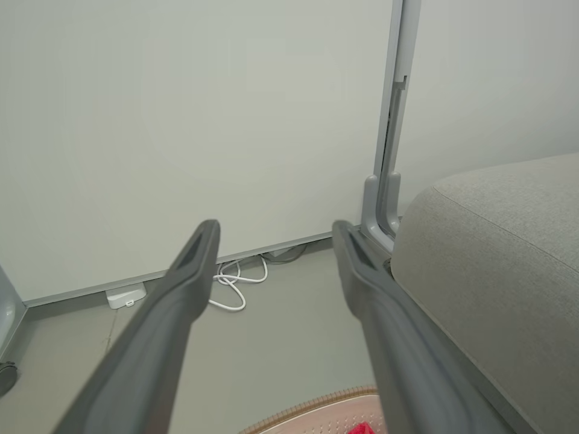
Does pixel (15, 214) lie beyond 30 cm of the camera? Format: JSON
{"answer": true}
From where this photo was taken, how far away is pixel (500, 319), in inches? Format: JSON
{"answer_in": 16.3}
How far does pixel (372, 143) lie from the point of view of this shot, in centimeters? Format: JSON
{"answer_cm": 79.3}
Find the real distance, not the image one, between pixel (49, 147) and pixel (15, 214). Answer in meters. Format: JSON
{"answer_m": 0.166}
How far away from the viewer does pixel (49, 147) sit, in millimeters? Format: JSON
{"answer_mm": 546}
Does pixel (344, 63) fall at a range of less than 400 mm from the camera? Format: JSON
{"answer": false}
